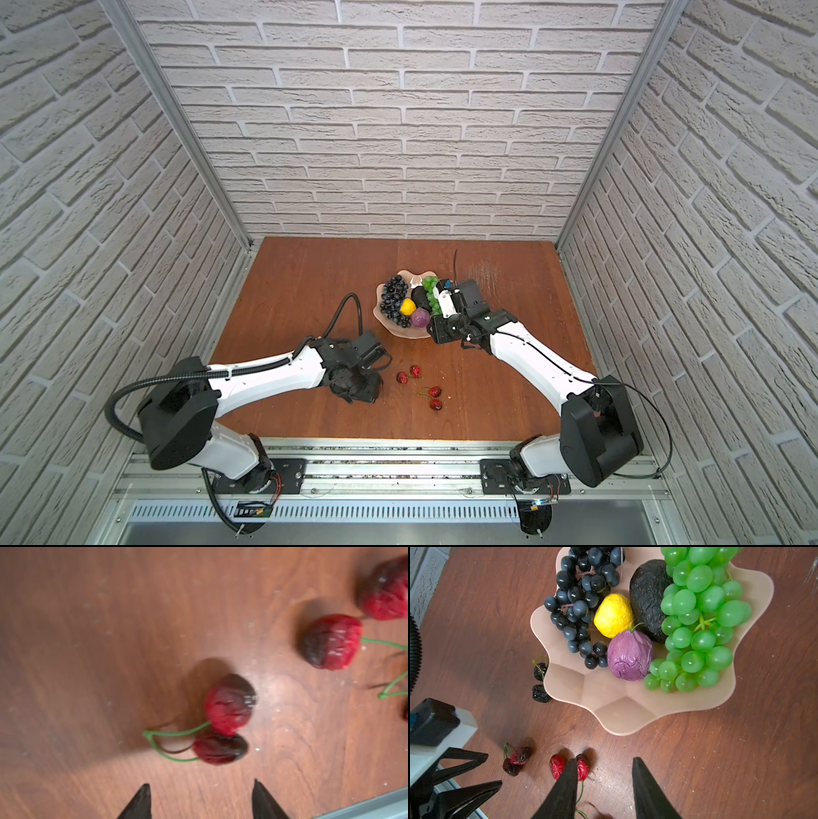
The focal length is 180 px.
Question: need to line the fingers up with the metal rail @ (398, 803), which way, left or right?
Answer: right

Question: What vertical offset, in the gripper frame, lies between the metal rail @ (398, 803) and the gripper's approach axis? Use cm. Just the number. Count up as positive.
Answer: -9.2

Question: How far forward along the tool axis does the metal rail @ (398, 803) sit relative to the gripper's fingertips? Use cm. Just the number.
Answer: 5.1

